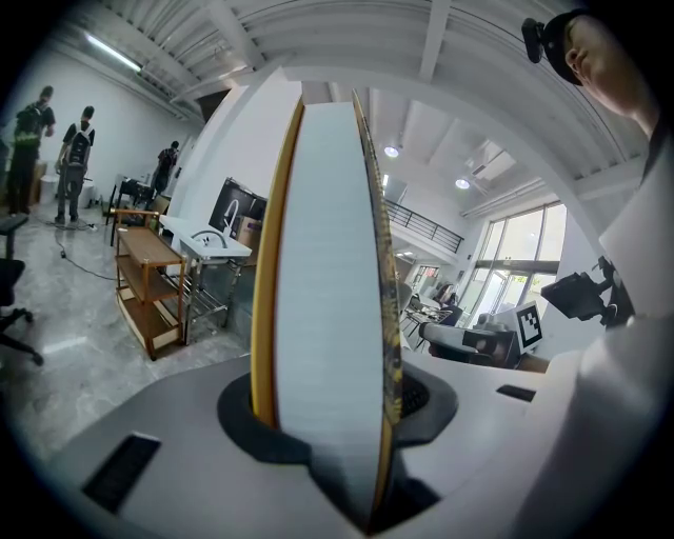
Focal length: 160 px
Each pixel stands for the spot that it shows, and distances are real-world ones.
Operator: Any idea how far the point at (193, 300) is from the point at (243, 230)? Answer in a sentence.
Robot: The point at (243, 230) lies at a distance from the point at (193, 300) of about 4.4 ft.
Operator: What distance separates the point at (220, 134) from the camera? Answer in a sentence.
Robot: The point at (220, 134) lies at roughly 3.6 ft from the camera.
Operator: What's the spatial distance between the point at (457, 187) and the point at (420, 276)? Answer in a sentence.
Robot: From the point at (457, 187) to the point at (420, 276) it is 15.1 ft.
Operator: What is the depth value of the point at (246, 214)? Answer in a sentence.
Robot: Relative to the camera, the point at (246, 214) sits at a depth of 7.1 ft.
Operator: Measure the straight-line distance from the point at (220, 134) to the point at (246, 214). Answer in a sentence.
Robot: The distance separating the point at (220, 134) and the point at (246, 214) is roughly 3.9 ft.
Operator: Depth reading at the point at (255, 201)? Answer in a sentence.
Robot: The depth at the point at (255, 201) is 8.3 ft.
Operator: How far is the point at (193, 300) from me, looking through this camera? Answer in a sentence.
Robot: Along the camera's viewing axis, the point at (193, 300) is 2.9 ft out.
